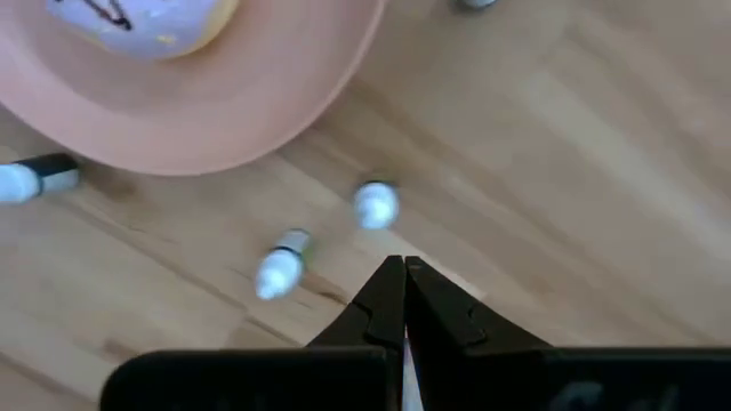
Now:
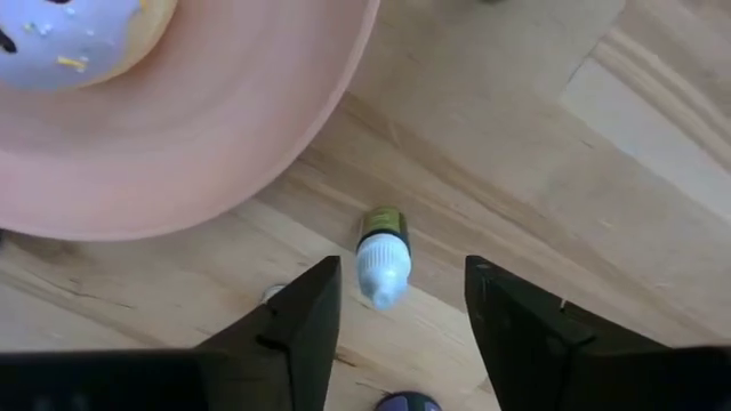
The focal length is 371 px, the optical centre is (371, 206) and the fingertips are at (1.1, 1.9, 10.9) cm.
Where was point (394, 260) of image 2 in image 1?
[383, 201]
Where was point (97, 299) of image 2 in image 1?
[146, 234]
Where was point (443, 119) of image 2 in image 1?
[431, 104]
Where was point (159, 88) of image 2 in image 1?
[217, 66]
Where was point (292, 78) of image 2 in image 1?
[317, 62]
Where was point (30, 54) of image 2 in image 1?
[139, 32]
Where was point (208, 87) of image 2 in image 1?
[254, 67]
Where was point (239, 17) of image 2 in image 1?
[282, 16]
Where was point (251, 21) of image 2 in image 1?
[290, 19]
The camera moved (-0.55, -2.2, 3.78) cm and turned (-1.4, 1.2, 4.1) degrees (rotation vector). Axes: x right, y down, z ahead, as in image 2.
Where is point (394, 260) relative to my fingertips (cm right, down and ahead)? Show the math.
Same point in image 1: (383, 201)
Lens distortion: small
Without the rotation = (383, 201) rotated by (1.4, -1.2, -4.1) degrees = (375, 191)
Shift in y = 191 − 260 = -69 px
Pixels from centre = 191 − 206 = -15 px
Depth = (focal length × move down − pixels from centre × move ahead) ÷ shift = (371 × (-2.2) − (-15) × 3.78) ÷ (-69) = (-816.2 − (-56.7)) ÷ (-69) = -759.5 ÷ (-69) = 11.0 cm
Right of the camera = (x − centre x) × depth ÷ focal length = (394 − 371) × 11.0 ÷ 371 = 0.7 cm
Down from the camera = (y − centre y) × depth ÷ focal length = (260 − 206) × 11.0 ÷ 371 = 1.6 cm
Offset = (right, down, depth) − fingertips = (0.7, 1.6, 11.0) − (1.1, 1.9, 10.9) = (-0.4, -0.3, 0.1) cm
Is that point where the fingertips would close? yes
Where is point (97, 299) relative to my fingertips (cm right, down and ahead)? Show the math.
Same point in image 1: (146, 234)
Lens distortion: small
Without the rotation = (146, 234) rotated by (1.4, -1.2, -4.1) degrees = (138, 242)
Shift in y = 242 − 299 = -57 px
Pixels from centre = 242 − 206 = 36 px
Depth = (focal length × move down − pixels from centre × move ahead) ÷ shift = (371 × (-2.2) − 36 × 3.78) ÷ (-57) = (-816.2 − 136.08) ÷ (-57) = -952.28 ÷ (-57) = 16.7 cm
Right of the camera ≈ -12.5 cm
Down from the camera ≈ 4.2 cm
Offset = (right, down, depth) − fingertips = (-12.5, 4.2, 16.7) − (1.1, 1.9, 10.9) = (-13.6, 2.3, 5.8) cm
Is that point where the fingertips would close? no
